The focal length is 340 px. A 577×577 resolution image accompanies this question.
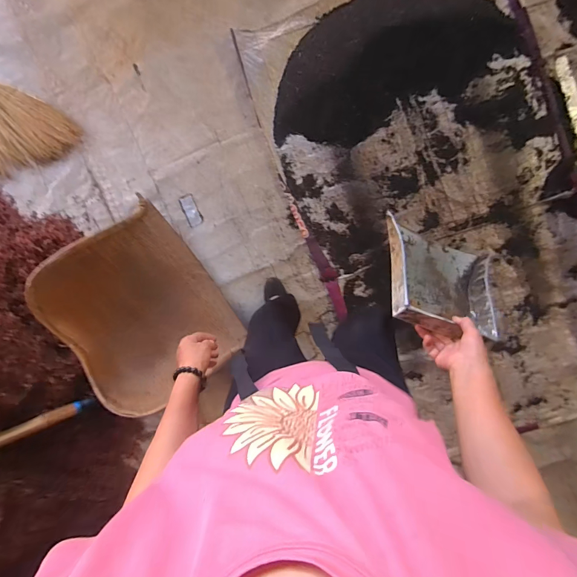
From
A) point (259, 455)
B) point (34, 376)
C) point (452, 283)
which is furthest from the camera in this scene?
point (34, 376)

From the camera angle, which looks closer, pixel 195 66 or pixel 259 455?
pixel 259 455

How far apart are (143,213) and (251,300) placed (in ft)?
1.658

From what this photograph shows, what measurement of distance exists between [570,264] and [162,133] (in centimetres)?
160.6

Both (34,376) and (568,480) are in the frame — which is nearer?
(34,376)

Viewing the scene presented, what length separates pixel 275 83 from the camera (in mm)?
1219

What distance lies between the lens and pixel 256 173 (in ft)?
4.160

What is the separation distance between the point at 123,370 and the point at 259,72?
1.196 metres

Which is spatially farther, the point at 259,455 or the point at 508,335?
the point at 508,335

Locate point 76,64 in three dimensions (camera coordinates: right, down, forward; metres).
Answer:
(-0.773, -0.817, 1.231)

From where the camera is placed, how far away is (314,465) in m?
0.279

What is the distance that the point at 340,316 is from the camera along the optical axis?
1304mm

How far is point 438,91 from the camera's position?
48.05 inches

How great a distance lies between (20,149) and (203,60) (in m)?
0.757

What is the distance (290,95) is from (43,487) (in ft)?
5.280

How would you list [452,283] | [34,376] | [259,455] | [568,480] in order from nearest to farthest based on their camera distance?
[259,455]
[452,283]
[34,376]
[568,480]

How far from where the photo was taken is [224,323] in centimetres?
129.6

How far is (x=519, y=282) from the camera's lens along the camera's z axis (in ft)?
4.193

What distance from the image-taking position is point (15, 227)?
4.133ft

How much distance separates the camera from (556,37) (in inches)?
46.67

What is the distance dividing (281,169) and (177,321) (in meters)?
0.704

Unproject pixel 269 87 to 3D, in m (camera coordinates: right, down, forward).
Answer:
(-0.069, -0.727, 1.220)

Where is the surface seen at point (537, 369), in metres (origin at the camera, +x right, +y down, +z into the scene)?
(0.956, 0.309, 1.294)
